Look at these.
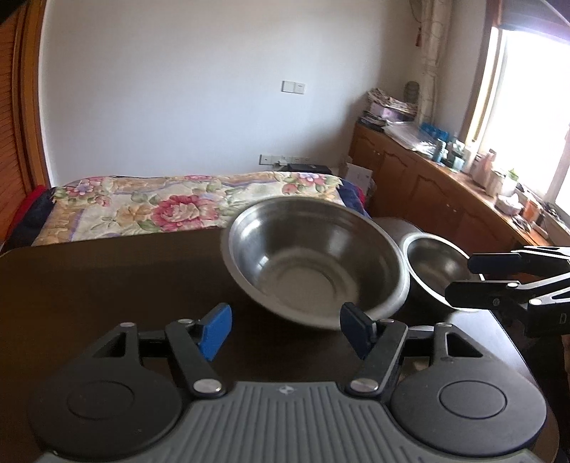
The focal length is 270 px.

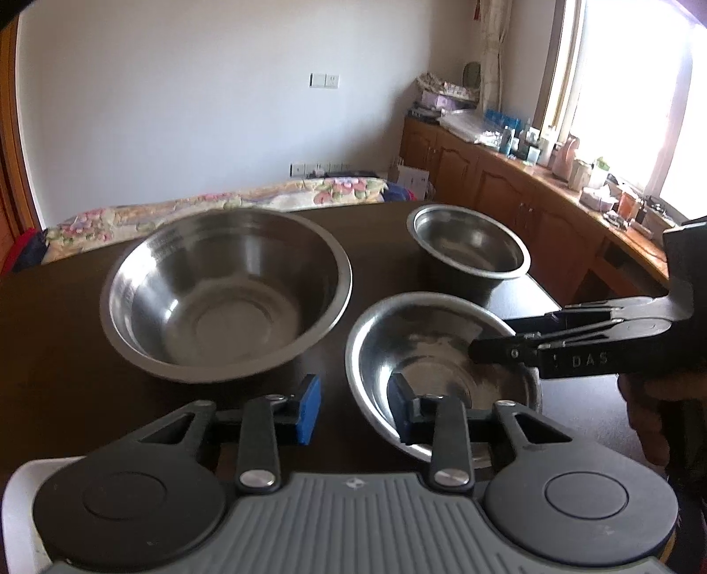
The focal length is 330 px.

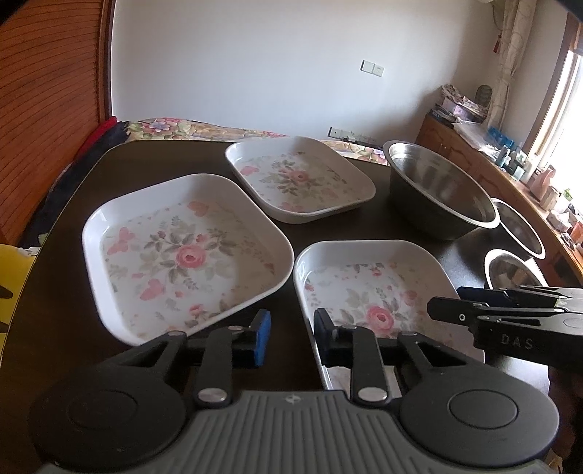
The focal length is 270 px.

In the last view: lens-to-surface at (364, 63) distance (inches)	59
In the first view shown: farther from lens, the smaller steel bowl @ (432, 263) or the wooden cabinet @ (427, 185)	wooden cabinet
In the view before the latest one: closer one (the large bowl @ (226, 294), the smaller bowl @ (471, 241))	large bowl
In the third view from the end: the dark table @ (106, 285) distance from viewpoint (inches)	9
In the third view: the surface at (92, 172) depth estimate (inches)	10
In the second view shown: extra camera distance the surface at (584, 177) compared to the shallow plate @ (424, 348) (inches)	34
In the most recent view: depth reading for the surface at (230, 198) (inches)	9
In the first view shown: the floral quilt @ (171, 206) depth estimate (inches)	38
